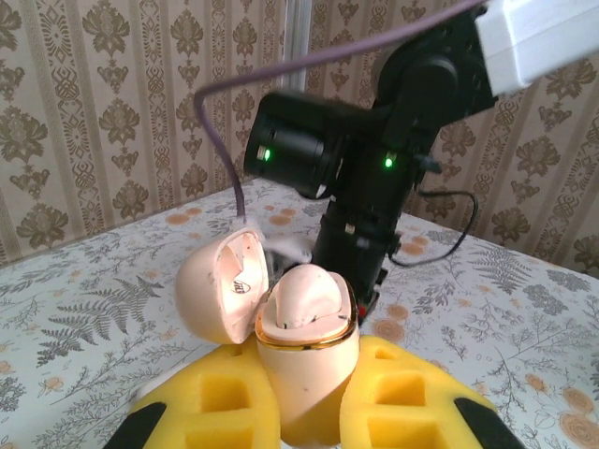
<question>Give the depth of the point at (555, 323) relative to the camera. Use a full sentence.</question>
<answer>Measured from the camera, the point at (555, 323) is 0.483 meters away.</answer>
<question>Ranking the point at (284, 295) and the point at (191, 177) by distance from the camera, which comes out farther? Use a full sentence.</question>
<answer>Comparing how far the point at (284, 295) and the point at (191, 177) are from the camera, the farther is the point at (191, 177).</answer>
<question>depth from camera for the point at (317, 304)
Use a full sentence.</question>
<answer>The point at (317, 304) appears at a camera distance of 0.075 meters.</answer>
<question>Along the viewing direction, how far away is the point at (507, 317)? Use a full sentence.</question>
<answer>The distance from the camera to the point at (507, 317) is 0.484 meters.</answer>
